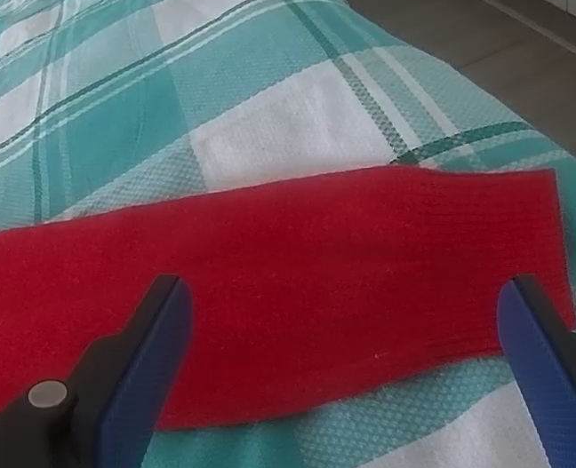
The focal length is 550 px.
**Question:** Which would the camera see as farther away: point (397, 393) or point (332, 139)?
a: point (332, 139)
b: point (397, 393)
**Answer:** a

**Question:** Range to point (116, 74)?
a: 0.166 m
b: 0.337 m
**Answer:** b

**Question:** How far is point (11, 43) from where the picture was taken?
a: 0.254 m
b: 0.484 m
c: 0.133 m
**Answer:** b

**Question:** Which of point (55, 172) and point (396, 133) is the camera farther from?
a: point (55, 172)
b: point (396, 133)
**Answer:** a

**Question:** Camera-to-point (317, 358) range?
a: 0.362 m
b: 0.182 m
c: 1.421 m
d: 0.717 m
**Answer:** b

**Question:** Estimate the true distance between point (317, 358) and point (11, 43).
a: 1.029 m
b: 0.478 m
**Answer:** b

**Question:** Measure how far point (396, 133) and point (55, 172) are from each other.
a: 0.327 m
b: 0.551 m
c: 0.194 m
d: 0.115 m
**Answer:** c

